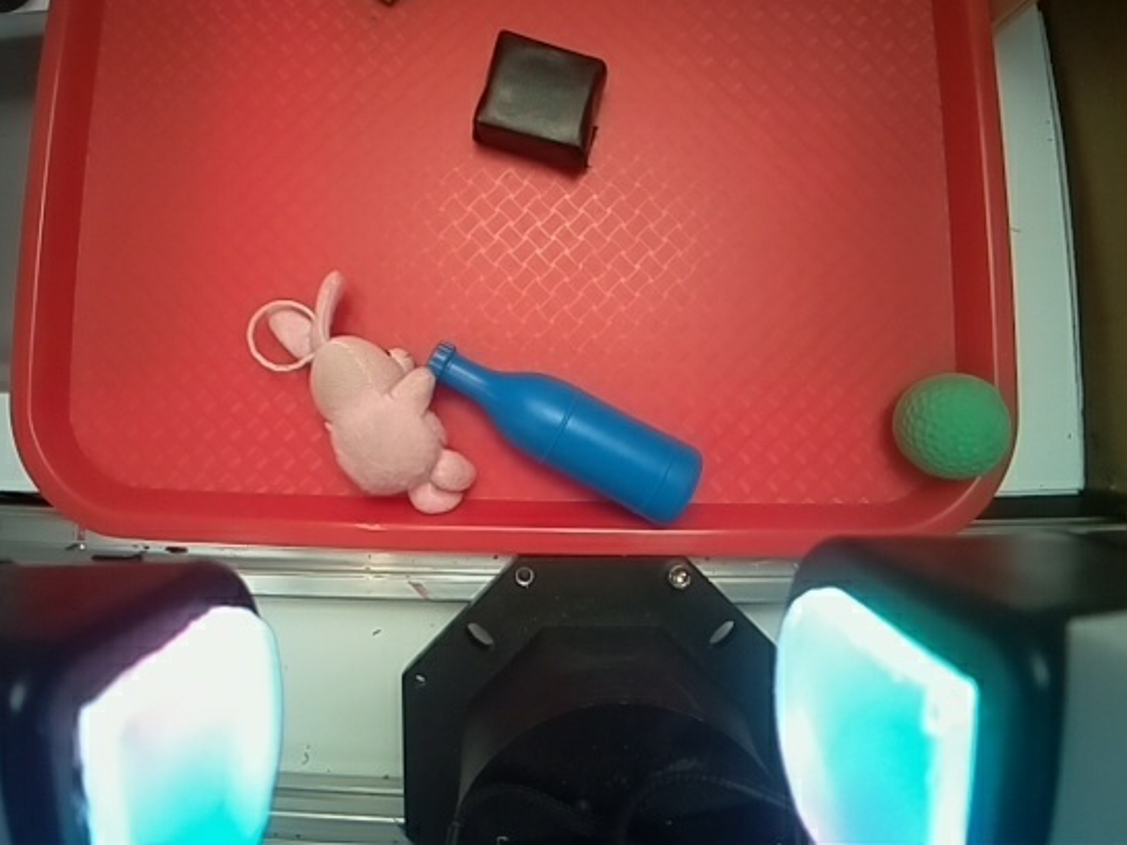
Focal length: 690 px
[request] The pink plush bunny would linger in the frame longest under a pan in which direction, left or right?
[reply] Left
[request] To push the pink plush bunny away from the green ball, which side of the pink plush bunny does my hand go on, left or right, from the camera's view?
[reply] Right
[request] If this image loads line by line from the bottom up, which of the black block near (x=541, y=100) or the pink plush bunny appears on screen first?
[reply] The pink plush bunny
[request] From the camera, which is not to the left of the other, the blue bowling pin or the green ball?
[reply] The green ball
